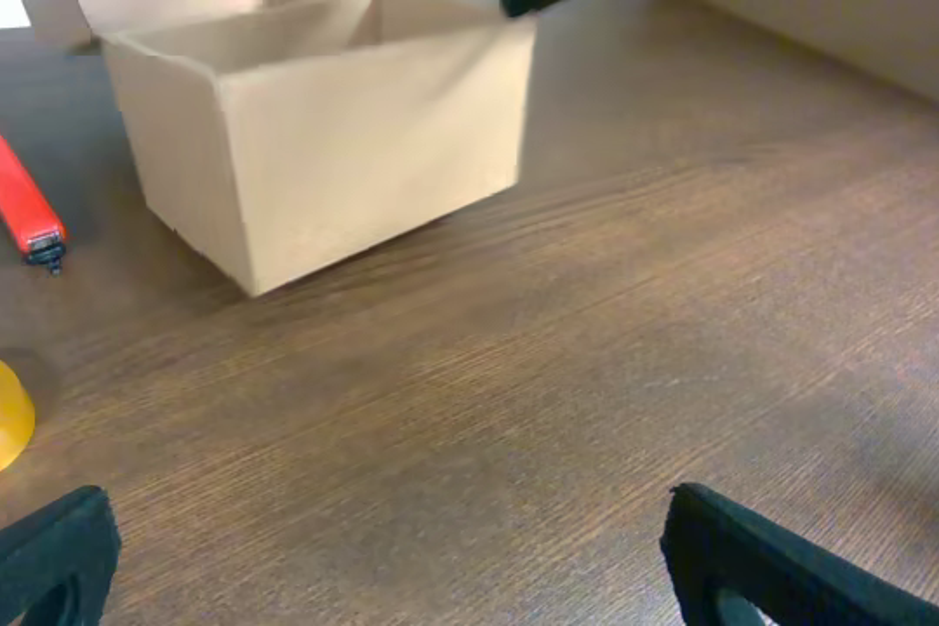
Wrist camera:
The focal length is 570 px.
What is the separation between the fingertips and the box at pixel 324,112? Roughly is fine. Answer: 8 inches
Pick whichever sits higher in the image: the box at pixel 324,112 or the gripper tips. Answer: the box at pixel 324,112
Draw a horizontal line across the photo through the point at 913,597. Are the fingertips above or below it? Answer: above
